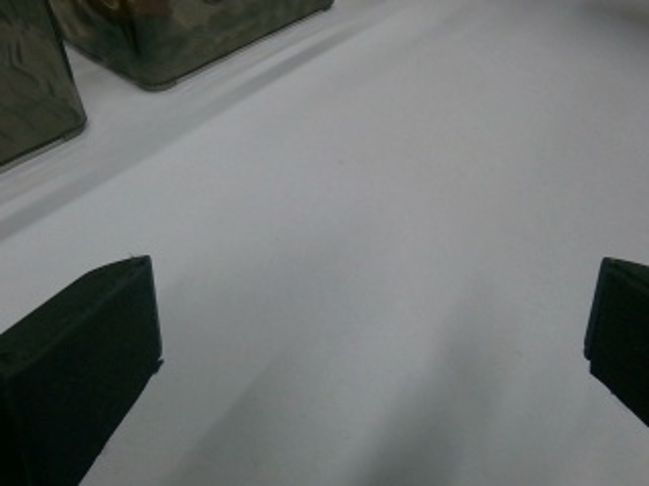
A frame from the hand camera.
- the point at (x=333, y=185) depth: 183 millimetres
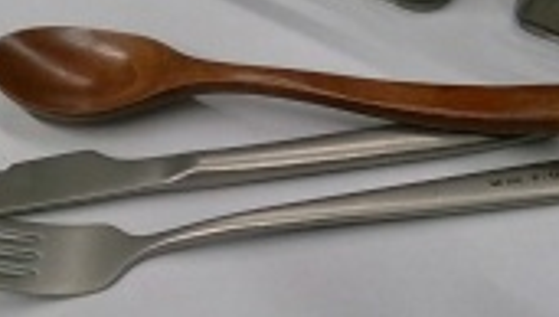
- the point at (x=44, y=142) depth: 220 millimetres
